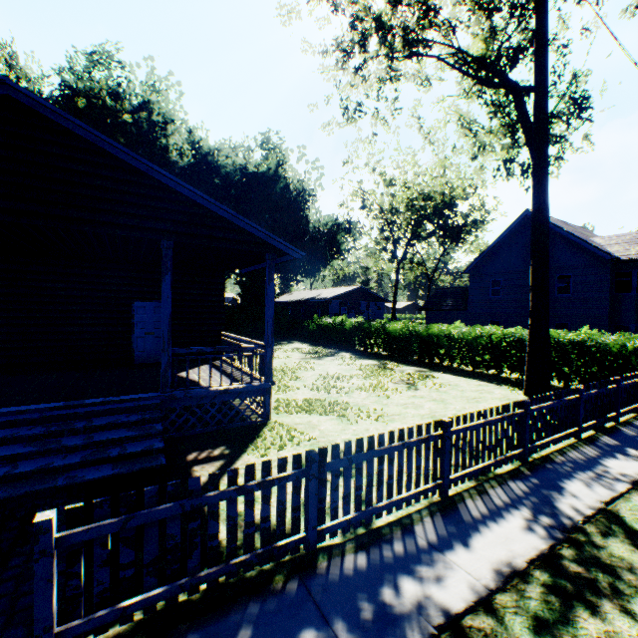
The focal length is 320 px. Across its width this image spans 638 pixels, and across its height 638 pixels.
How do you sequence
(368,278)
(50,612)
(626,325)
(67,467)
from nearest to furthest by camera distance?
(50,612), (67,467), (626,325), (368,278)

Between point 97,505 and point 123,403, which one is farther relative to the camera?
point 123,403

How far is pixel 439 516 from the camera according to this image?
457 centimetres

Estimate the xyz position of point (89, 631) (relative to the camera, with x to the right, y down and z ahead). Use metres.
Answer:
(-2.13, 2.89, 2.95)

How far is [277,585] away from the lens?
3369 millimetres

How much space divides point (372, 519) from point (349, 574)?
1037 millimetres

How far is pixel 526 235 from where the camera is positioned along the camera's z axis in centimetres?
2550

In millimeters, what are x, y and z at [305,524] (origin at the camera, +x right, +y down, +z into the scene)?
(-164, 2514, 3896)

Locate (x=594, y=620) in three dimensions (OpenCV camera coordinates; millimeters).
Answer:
(2643, 2891, 3059)

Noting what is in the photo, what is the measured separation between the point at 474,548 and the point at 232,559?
9.57 feet

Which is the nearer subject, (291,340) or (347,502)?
(347,502)

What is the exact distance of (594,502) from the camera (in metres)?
5.00

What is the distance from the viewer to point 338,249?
46094mm

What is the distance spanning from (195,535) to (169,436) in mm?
4660

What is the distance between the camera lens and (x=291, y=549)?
3.83 m

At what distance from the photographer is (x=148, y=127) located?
125 feet

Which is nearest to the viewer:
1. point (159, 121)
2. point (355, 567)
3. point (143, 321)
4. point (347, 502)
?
point (355, 567)

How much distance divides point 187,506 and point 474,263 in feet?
100

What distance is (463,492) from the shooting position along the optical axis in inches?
204

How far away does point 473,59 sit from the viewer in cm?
1434

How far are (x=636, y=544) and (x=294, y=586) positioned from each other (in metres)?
4.39

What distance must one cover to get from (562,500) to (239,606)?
5.00 metres

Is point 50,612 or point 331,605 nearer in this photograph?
point 50,612
